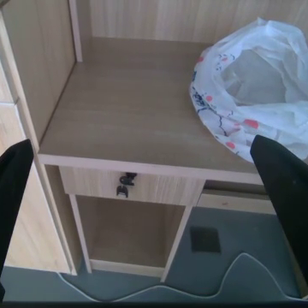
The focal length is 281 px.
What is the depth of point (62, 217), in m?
0.70
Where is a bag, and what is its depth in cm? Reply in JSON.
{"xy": [269, 85], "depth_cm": 61.4}
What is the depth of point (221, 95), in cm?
48.0
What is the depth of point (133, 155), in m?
0.50
